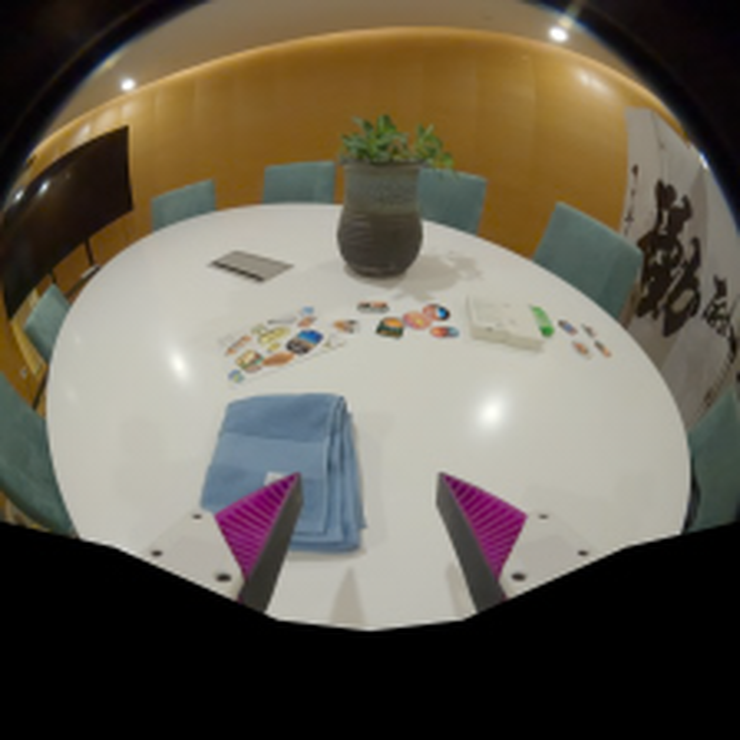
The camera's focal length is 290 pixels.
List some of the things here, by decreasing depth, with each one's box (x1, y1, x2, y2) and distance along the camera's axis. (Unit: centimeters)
teal chair: [264, 162, 337, 205], 144.1 cm
teal chair: [152, 178, 215, 231], 139.4 cm
teal chair: [420, 168, 489, 235], 124.2 cm
teal chair: [532, 202, 641, 317], 91.8 cm
gray notebook: [211, 251, 291, 281], 72.7 cm
small round sticker: [423, 304, 449, 320], 57.5 cm
dark ceramic vase: [337, 162, 423, 278], 55.5 cm
small round sticker: [403, 311, 433, 330], 54.7 cm
white box: [469, 294, 545, 350], 51.4 cm
sticker sheet: [218, 307, 344, 387], 49.6 cm
green plant: [340, 116, 453, 168], 41.6 cm
blue folded cloth: [202, 393, 363, 552], 30.5 cm

